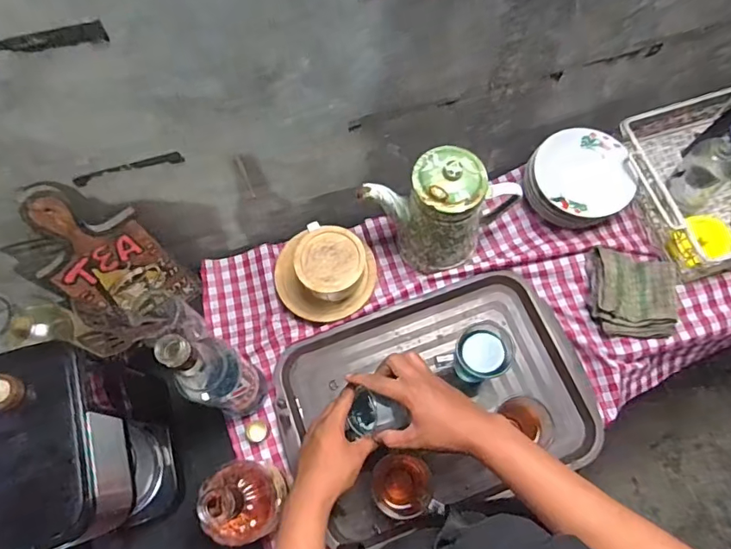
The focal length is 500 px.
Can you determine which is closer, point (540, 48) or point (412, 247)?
point (540, 48)

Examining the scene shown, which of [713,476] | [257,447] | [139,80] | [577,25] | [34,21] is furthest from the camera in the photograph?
[713,476]

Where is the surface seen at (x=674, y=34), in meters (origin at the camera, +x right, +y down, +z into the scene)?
(0.409, -0.316, 0.658)

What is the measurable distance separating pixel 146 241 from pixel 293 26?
36.3 centimetres

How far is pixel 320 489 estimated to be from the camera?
1.686 ft

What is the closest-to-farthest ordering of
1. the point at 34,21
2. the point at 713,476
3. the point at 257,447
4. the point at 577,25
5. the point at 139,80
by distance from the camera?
1. the point at 34,21
2. the point at 139,80
3. the point at 577,25
4. the point at 257,447
5. the point at 713,476

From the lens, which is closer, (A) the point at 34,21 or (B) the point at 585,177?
(A) the point at 34,21

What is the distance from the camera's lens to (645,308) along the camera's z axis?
0.719 metres

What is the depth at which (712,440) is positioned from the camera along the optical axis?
4.618 feet

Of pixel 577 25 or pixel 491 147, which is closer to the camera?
pixel 577 25

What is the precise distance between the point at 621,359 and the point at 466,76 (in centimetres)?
45.6

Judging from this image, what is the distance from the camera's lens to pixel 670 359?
782 millimetres

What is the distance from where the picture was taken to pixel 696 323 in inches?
28.84

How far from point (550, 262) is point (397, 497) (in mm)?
418

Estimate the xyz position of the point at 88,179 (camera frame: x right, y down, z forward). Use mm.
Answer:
(-325, -111, 583)

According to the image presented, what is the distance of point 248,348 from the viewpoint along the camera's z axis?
76.5 centimetres

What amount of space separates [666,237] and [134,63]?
748mm

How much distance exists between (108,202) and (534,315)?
2.013 feet

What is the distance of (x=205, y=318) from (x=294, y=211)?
21.9 cm

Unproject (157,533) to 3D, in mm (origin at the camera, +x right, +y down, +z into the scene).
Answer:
(-278, 345, 664)

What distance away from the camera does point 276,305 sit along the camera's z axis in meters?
0.780

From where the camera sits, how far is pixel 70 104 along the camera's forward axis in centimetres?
47.7

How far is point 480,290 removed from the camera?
0.779 meters
